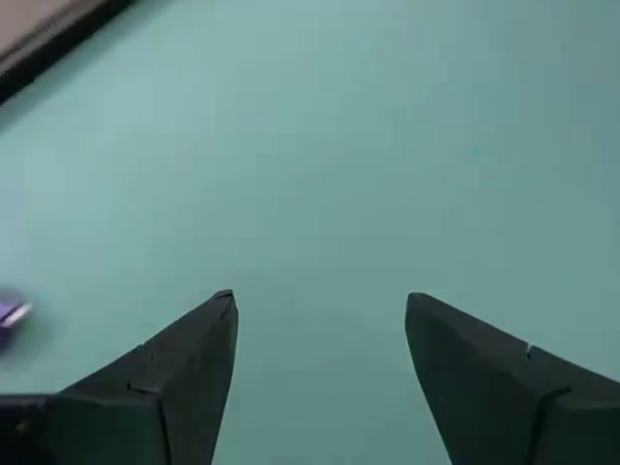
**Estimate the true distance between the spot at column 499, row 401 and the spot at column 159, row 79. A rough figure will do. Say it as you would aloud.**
Twenty-seven centimetres.

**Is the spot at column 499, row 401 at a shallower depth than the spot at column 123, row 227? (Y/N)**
Y.

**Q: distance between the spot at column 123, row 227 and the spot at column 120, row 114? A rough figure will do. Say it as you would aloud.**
Eight centimetres.

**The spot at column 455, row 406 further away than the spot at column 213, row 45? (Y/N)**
N.

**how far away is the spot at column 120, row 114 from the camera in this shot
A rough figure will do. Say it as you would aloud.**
Twenty-six centimetres.

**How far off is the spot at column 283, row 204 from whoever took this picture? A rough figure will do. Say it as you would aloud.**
Twenty-three centimetres.

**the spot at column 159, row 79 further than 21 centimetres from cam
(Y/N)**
Y.

